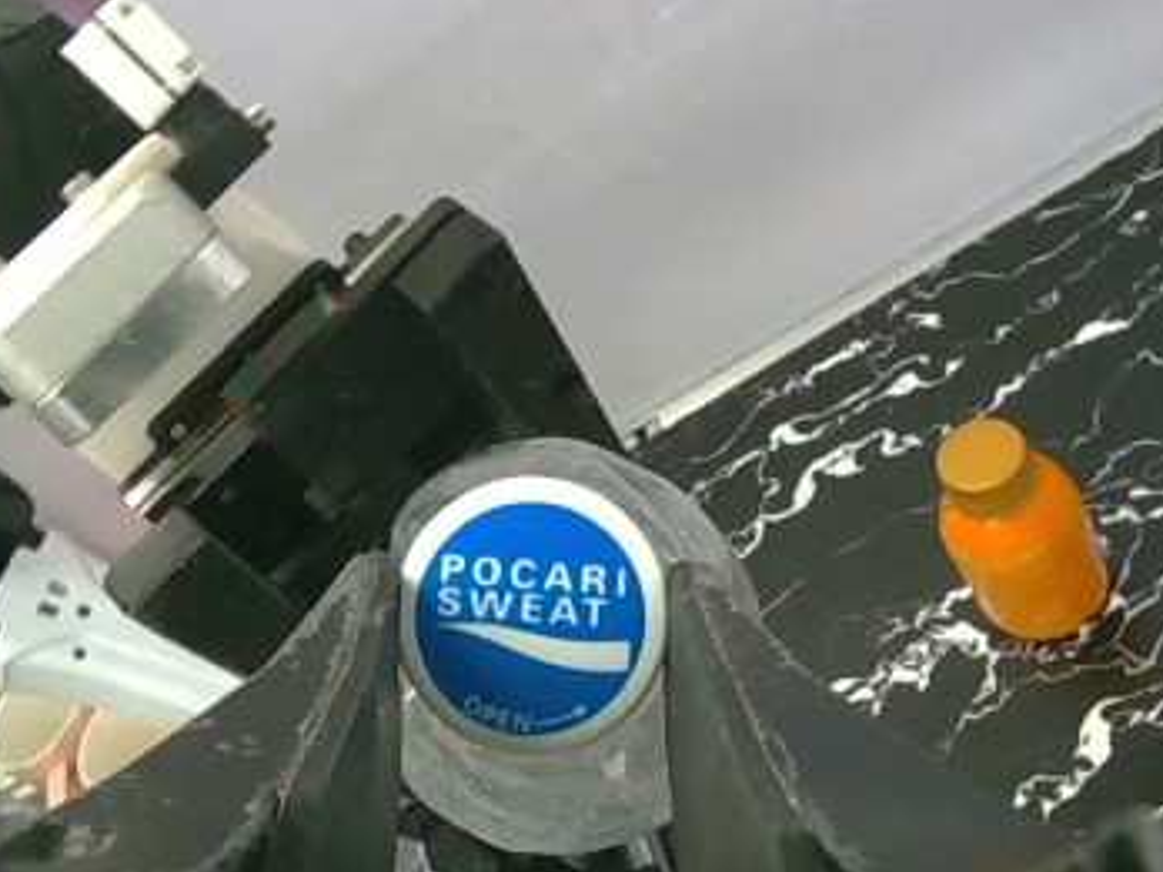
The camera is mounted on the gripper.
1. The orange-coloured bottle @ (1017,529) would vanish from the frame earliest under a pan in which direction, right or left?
left
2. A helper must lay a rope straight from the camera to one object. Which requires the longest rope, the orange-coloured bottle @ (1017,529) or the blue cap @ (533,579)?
the orange-coloured bottle
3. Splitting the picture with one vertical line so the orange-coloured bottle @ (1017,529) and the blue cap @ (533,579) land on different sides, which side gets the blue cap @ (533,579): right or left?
left
